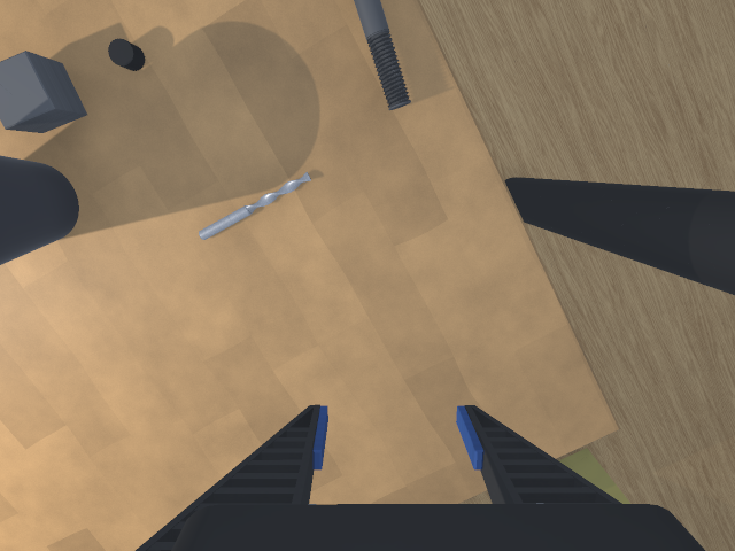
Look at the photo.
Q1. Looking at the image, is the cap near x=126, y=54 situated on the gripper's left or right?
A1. left

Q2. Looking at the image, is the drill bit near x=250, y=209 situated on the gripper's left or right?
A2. left

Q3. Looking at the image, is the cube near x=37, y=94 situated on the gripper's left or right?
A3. left

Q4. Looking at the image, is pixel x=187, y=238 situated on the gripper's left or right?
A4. left

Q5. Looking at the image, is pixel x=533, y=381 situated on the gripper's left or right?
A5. right

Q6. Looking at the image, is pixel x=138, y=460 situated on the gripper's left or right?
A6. left

